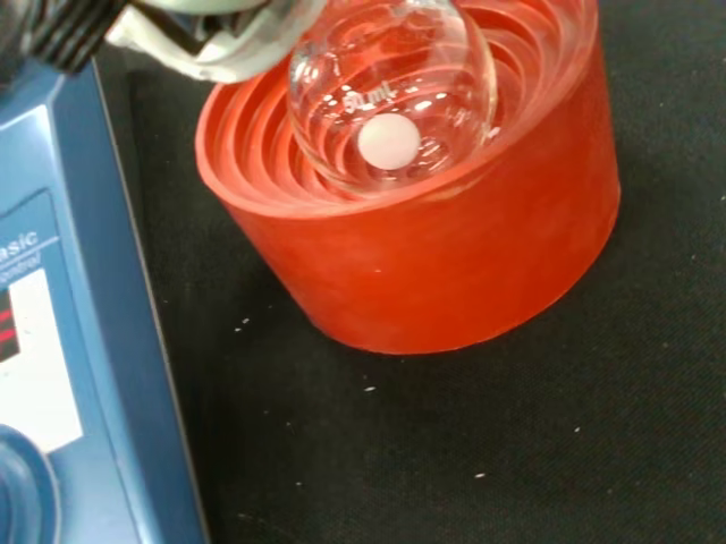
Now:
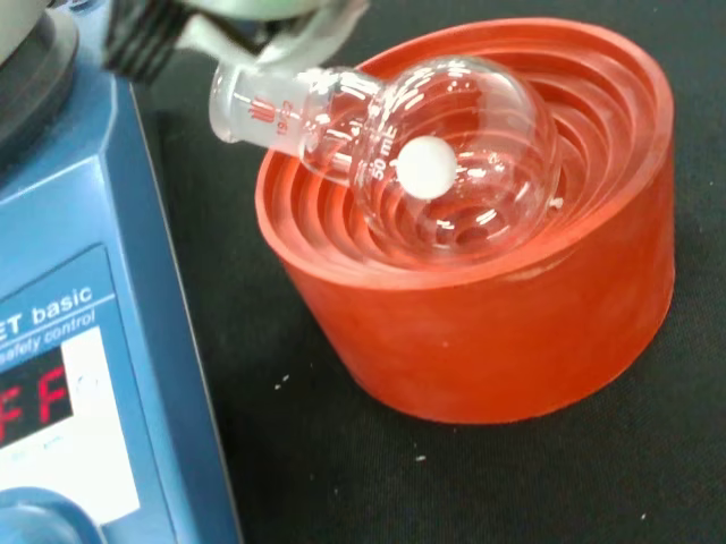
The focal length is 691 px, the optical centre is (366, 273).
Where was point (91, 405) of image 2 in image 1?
[36, 342]
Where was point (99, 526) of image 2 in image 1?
[45, 454]
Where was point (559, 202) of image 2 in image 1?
[497, 130]
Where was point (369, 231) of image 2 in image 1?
[314, 171]
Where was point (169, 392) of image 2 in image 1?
[111, 328]
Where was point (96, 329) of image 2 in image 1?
[41, 270]
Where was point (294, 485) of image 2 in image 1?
[251, 419]
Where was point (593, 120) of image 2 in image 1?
[530, 42]
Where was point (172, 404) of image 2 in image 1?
[115, 338]
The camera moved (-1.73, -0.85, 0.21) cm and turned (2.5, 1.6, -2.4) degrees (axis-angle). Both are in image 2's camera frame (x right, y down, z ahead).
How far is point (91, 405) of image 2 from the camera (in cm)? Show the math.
Same point in image 1: (36, 342)
Lens distortion: small
With the camera's turn undone = (36, 342) rotated by (-2.5, -1.6, 2.4) degrees = (7, 359)
Disparity in x = 7 − 91 = -84 px
Pixels from centre = 7 − 366 = -359 px
Depth = (focal length × move right − pixels from centre × move ahead) ÷ disparity = (691 × (-1.73) − (-359) × 0.21) ÷ (-84) = (-1195.43 − (-75.39)) ÷ (-84) = -1120.04 ÷ (-84) = 13.3 cm
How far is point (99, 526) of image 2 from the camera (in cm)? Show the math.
Same point in image 1: (45, 454)
Lens distortion: small
With the camera's turn undone = (45, 454) rotated by (-2.5, -1.6, 2.4) degrees = (9, 475)
Disparity in x = 9 − 99 = -90 px
Pixels from centre = 9 − 366 = -357 px
Depth = (focal length × move right − pixels from centre × move ahead) ÷ disparity = (691 × (-1.73) − (-357) × 0.21) ÷ (-90) = (-1195.43 − (-74.97)) ÷ (-90) = -1120.46 ÷ (-90) = 12.4 cm
